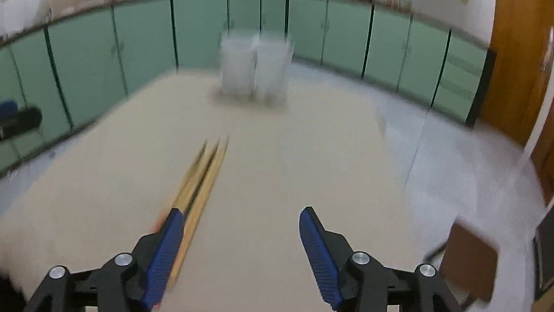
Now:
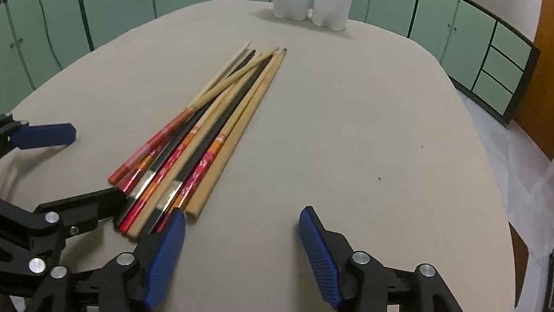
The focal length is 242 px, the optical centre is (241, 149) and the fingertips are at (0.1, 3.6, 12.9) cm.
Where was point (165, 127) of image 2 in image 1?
[144, 224]
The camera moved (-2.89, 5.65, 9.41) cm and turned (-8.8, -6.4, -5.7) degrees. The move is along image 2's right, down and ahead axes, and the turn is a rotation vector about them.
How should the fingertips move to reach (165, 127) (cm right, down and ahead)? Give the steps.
Match in image 1: (144, 224)
Lens distortion: too large to triangulate
Estimated depth ≈ 17.2 cm
Right of the camera ≈ -5.6 cm
Down from the camera ≈ -1.6 cm
From the fingertips = (right, down, depth) - fingertips = (-5.6, -1.6, 17.2) - (0.1, 3.6, 12.9) = (-5.7, -5.2, 4.3) cm
Between the fingers? no
